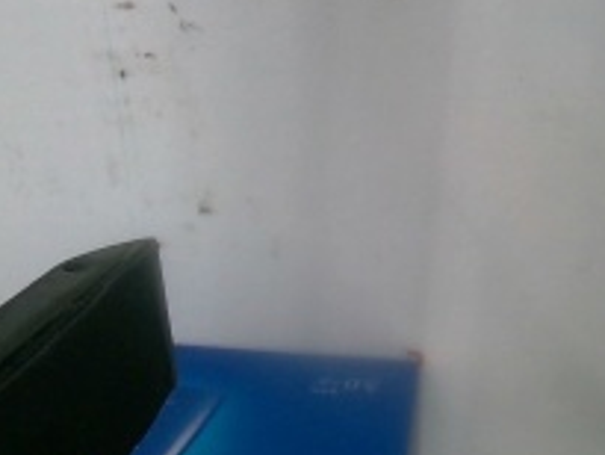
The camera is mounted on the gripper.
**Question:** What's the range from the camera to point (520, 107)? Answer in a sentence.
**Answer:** Point (520, 107) sits 290 millimeters from the camera.

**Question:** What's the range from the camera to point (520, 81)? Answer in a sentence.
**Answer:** Point (520, 81) sits 287 millimeters from the camera.

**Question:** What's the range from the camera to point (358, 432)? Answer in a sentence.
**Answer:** Point (358, 432) sits 288 millimeters from the camera.

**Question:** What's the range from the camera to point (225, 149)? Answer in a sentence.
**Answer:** Point (225, 149) sits 332 millimeters from the camera.

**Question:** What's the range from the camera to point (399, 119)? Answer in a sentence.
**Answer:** Point (399, 119) sits 306 millimeters from the camera.

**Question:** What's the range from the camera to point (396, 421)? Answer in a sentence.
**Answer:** Point (396, 421) sits 293 millimeters from the camera.

